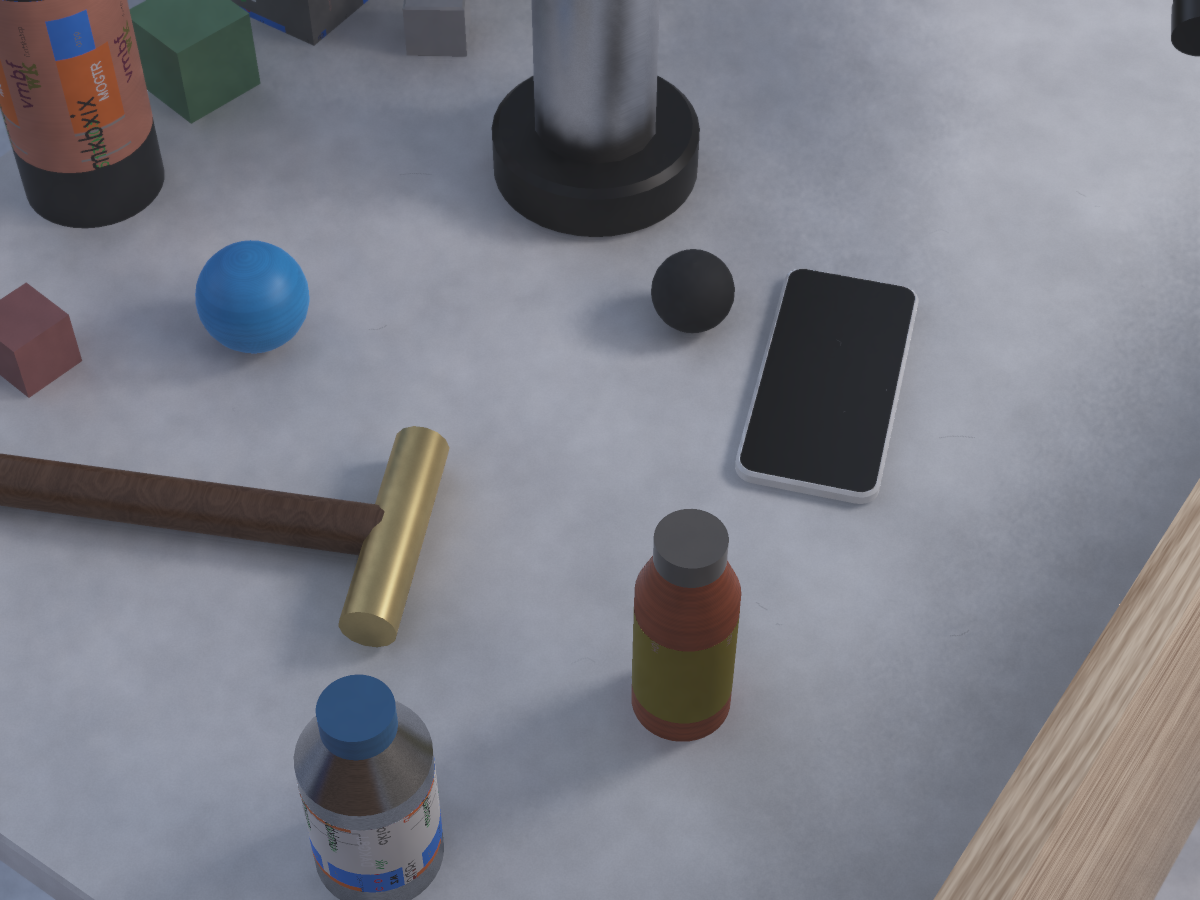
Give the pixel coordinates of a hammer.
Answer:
[266, 517]

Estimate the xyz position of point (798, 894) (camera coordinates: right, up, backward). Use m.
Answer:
(0.082, -0.184, -0.817)

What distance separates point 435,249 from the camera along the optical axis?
1060mm

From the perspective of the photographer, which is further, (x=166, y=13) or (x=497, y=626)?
(x=166, y=13)

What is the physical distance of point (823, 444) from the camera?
962 mm

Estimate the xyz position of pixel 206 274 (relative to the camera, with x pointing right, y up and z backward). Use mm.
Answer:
(-195, 87, -979)

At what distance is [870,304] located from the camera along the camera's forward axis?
3.357 feet

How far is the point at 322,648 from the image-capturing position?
2.934 ft

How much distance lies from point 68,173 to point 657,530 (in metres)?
0.430

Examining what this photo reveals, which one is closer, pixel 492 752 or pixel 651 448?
pixel 492 752

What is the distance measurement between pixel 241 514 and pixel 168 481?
0.131 feet

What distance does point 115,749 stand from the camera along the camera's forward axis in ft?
2.821

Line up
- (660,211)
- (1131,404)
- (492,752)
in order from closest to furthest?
(492,752), (1131,404), (660,211)

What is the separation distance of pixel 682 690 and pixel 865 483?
0.170 metres

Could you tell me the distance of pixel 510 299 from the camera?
103.6 centimetres

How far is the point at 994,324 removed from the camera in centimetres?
102.6

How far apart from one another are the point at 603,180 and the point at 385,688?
384 millimetres

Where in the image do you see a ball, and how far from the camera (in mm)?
(693, 291), 989 mm

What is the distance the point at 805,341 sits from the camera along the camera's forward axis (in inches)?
39.61
